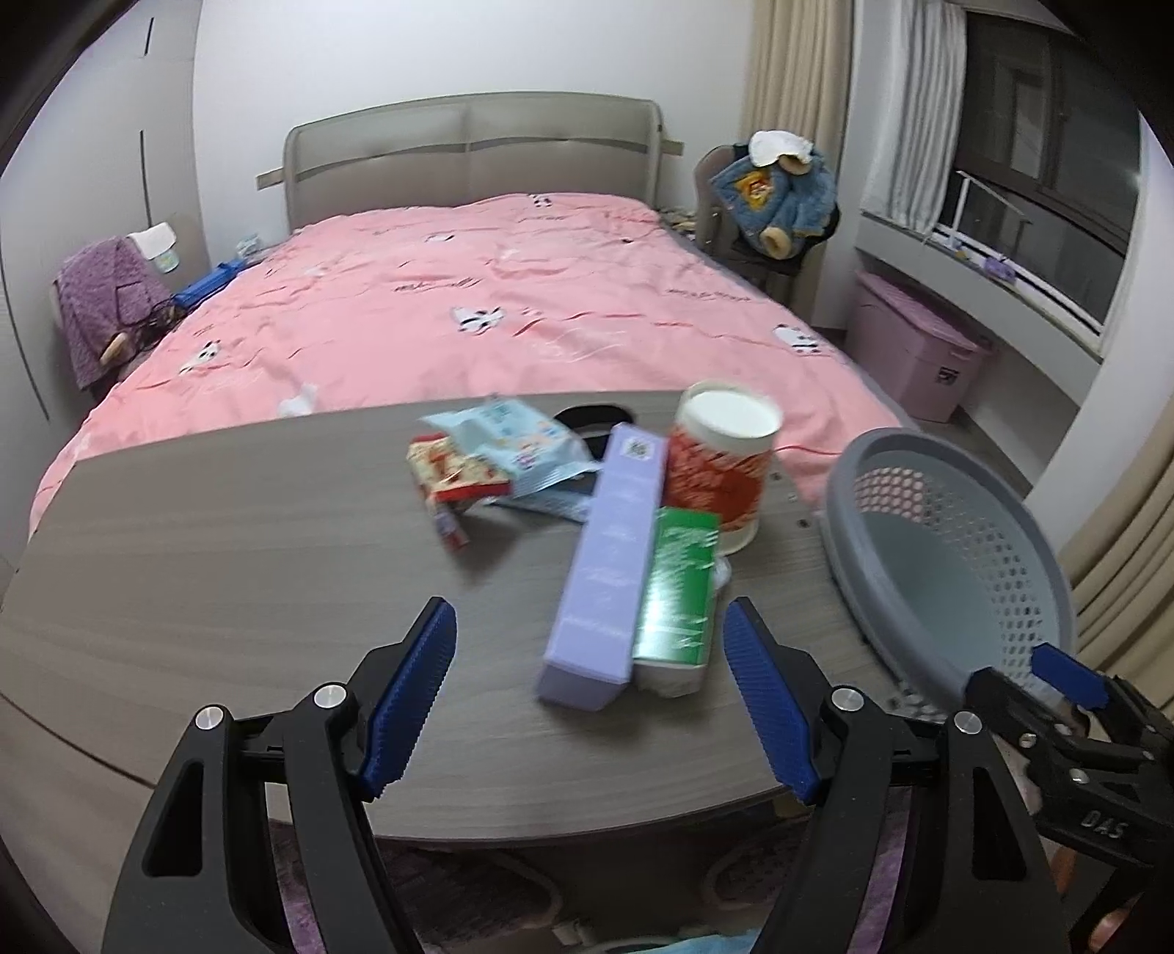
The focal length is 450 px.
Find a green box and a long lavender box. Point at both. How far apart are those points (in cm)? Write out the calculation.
Green box: at (670, 650), depth ≈ 16.9 cm
Long lavender box: at (588, 650), depth ≈ 16.2 cm
Difference in the image plane ≈ 3.2 cm
Depth difference = 16.9 − 16.2 = 0.7 cm
Straight-line distance = √(difference in the image plane² + depth difference²) = √(3.2² + 0.7²) = 3.3 cm
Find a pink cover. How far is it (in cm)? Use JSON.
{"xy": [344, 319], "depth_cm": 63.7}
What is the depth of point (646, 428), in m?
0.34
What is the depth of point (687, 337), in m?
0.59
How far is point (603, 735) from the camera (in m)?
0.18
